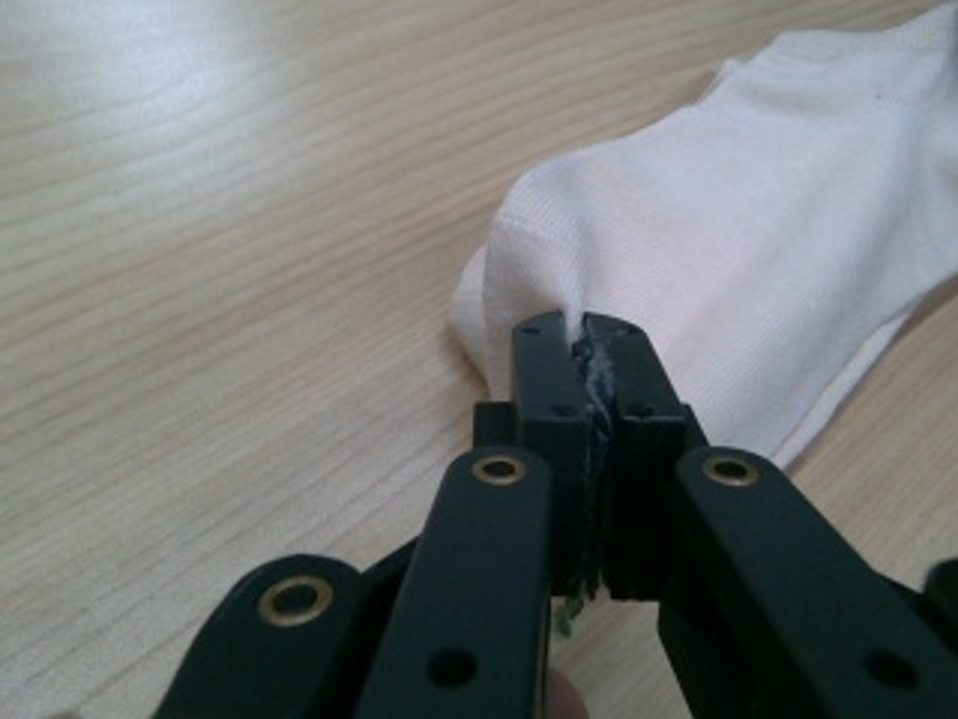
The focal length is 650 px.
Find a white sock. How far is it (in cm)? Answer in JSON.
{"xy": [758, 229], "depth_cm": 14.4}
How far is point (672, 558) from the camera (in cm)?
7.5
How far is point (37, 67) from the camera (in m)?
0.159
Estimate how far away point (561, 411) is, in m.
0.081
